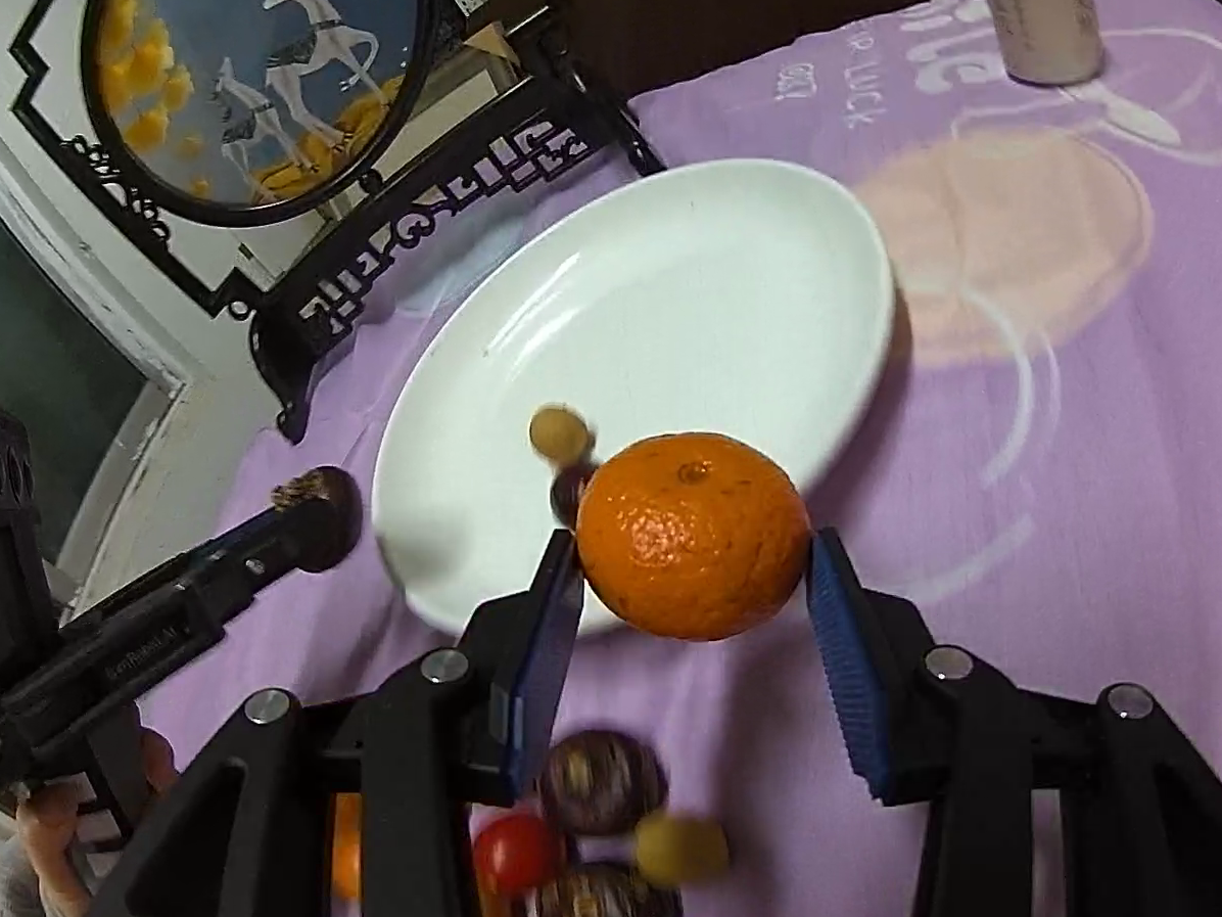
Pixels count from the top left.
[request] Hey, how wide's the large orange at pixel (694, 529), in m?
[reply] Approx. 0.043 meters
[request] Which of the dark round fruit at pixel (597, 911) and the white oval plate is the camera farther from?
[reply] The white oval plate
